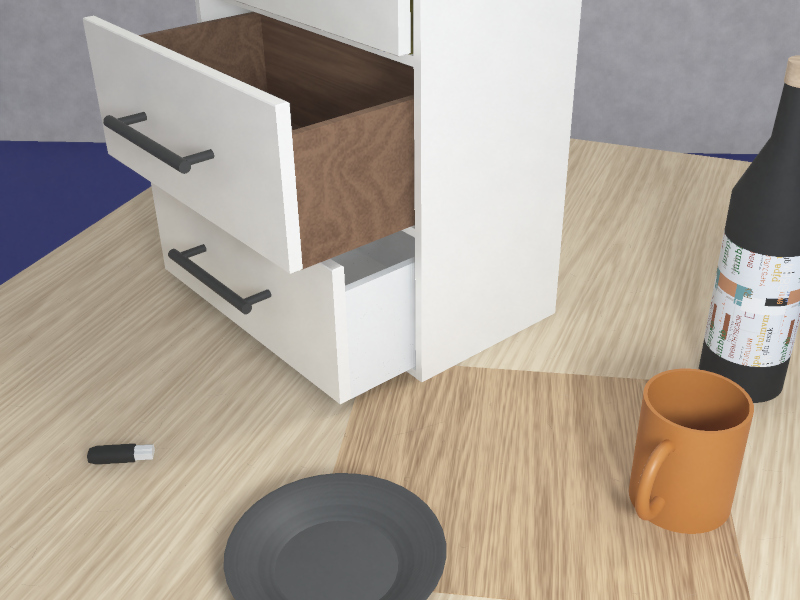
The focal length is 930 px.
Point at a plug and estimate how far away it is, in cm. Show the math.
Pixel: (119, 453)
Edge pixels: (87, 455), (154, 451)
Size in pixels = sqrt((154 - 87)^2 + (455 - 451)^2) = 67 px
Actual size ≈ 5.5 cm
Distance from the camera = focal length * actual size / size in pixels = 930 * 5.5 / 67 = 76.3 cm
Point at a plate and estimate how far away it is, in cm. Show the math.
Pixel: (336, 543)
Edge pixels: (229, 536), (444, 536)
Size in pixels = 444 - 229 = 215 px
Actual size ≈ 15.7 cm
Distance from the camera = focal length * actual size / size in pixels = 930 * 15.7 / 215 = 67.9 cm
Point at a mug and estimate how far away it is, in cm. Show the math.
Pixel: (687, 453)
Edge pixels: (677, 531), (703, 370)
Size in pixels = sqrt((703 - 677)^2 + (531 - 370)^2) = 163 px
Actual size ≈ 12.3 cm
Distance from the camera = focal length * actual size / size in pixels = 930 * 12.3 / 163 = 70.2 cm
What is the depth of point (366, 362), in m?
0.830
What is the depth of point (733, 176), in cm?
126.1
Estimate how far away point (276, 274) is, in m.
0.834
